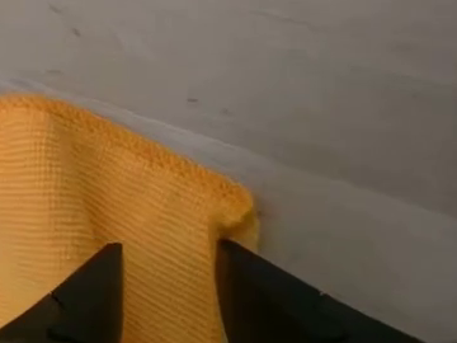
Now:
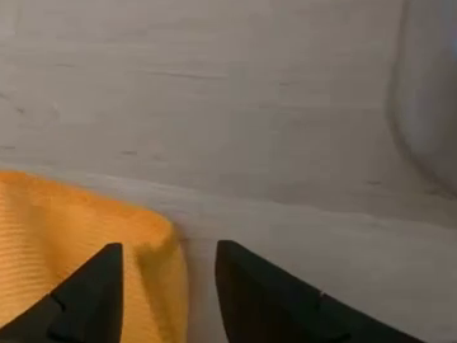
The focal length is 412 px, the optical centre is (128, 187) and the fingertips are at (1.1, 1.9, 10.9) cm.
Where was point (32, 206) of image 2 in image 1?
[76, 144]
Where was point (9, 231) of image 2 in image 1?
[48, 169]
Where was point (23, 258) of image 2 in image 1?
[60, 201]
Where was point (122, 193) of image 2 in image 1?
[178, 146]
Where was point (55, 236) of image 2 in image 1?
[96, 181]
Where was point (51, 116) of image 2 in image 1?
[111, 44]
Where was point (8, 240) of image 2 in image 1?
[46, 178]
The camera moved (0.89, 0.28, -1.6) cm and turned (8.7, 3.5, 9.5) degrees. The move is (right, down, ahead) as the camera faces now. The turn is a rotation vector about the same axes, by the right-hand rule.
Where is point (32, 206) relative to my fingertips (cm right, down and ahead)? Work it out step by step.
Same point in image 1: (76, 144)
Lens distortion: small
With the camera's turn undone = (76, 144) rotated by (-8.7, -3.5, -9.5) degrees = (49, 218)
Parallax in x = 49 - 32 = 17 px
Pixels from centre = 49 - 128 = -79 px
Depth = (focal length × move right - pixels from centre × move ahead) / parallax = (412 × 0.89 - (-79) × (-1.6)) / 17 = (366.68 - 126.4) / 17 = 240.28 / 17 = 14.1 cm
Right of the camera = (x - centre x) × depth / focal length = (32 - 128) × 14.1 / 412 = -3.3 cm
Down from the camera = (y - centre y) × depth / focal length = (206 - 187) × 14.1 / 412 = 0.7 cm
From the fingertips = (right, down, depth) - fingertips = (-3.3, 0.7, 14.1) - (1.1, 1.9, 10.9) = (-4.4, -1.2, 3.2) cm
Is that point where the fingertips would close? no
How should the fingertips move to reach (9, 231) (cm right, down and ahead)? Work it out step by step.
Same point in image 1: (48, 169)
Lens distortion: small
With the camera's turn undone = (48, 169) rotated by (-8.7, -3.5, -9.5) degrees = (24, 248)
Parallax in y = 248 - 231 = 17 px
Pixels from centre = 248 - 187 = 61 px
Depth = (focal length × move down - pixels from centre × move ahead) / parallax = (412 × 0.28 - 61 × (-1.6)) / 17 = (115.36 - (-97.6)) / 17 = 212.96 / 17 = 12.5 cm
Right of the camera = (x - centre x) × depth / focal length = (9 - 128) × 12.5 / 412 = -3.6 cm
Down from the camera = (y - centre y) × depth / focal length = (231 - 187) × 12.5 / 412 = 1.3 cm
From the fingertips = (right, down, depth) - fingertips = (-3.6, 1.3, 12.5) - (1.1, 1.9, 10.9) = (-4.7, -0.6, 1.6) cm
Is that point where the fingertips would close? no
